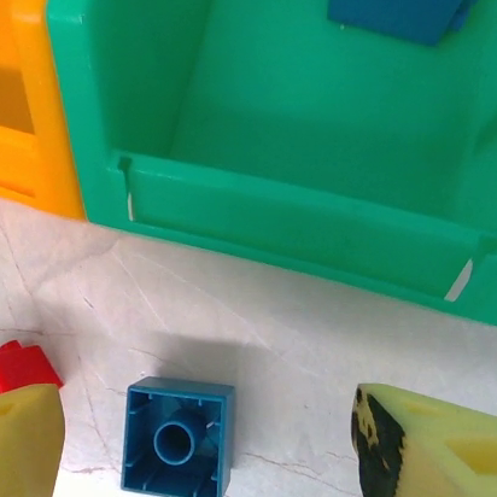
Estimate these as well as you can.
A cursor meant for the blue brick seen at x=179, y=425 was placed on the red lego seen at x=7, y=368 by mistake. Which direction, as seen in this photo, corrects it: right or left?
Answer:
right
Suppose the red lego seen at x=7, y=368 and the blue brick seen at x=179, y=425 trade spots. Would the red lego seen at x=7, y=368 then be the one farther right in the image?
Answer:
yes
